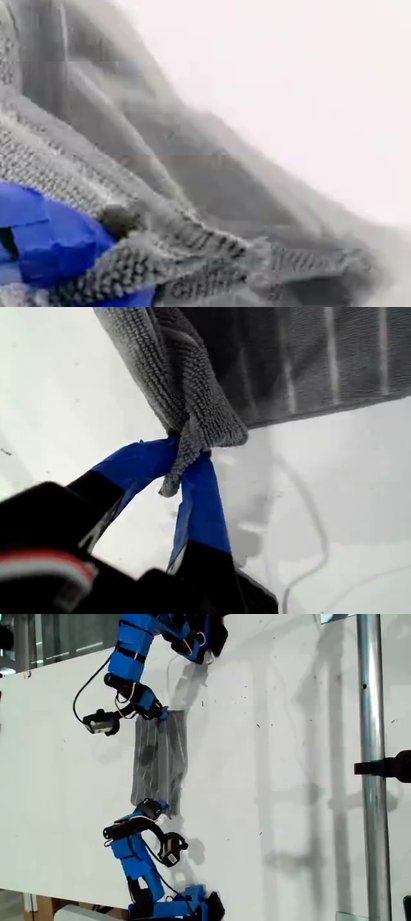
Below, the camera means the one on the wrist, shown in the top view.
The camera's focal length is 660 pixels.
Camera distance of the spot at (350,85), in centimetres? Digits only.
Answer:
19
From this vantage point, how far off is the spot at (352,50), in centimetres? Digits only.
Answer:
19
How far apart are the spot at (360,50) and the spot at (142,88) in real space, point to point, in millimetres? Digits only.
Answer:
78
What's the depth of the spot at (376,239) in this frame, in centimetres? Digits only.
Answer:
20
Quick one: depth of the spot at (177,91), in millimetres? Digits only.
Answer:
224
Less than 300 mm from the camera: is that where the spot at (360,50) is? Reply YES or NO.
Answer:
YES
